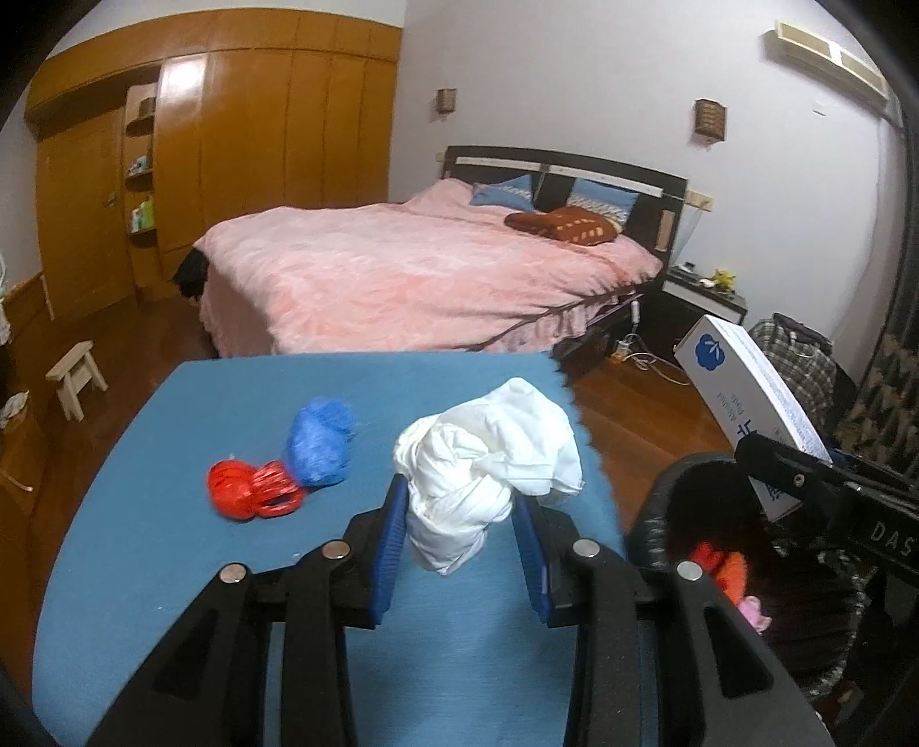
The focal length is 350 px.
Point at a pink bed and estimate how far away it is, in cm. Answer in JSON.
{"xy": [414, 276], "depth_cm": 73.1}
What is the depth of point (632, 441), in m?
1.147
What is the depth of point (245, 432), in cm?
33.8
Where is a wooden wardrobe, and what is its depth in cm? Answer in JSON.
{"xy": [230, 173], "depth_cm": 193.8}
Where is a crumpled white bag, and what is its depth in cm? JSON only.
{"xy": [489, 460], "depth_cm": 10.7}
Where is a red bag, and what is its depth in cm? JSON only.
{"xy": [250, 492], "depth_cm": 24.2}
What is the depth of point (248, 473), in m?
0.252
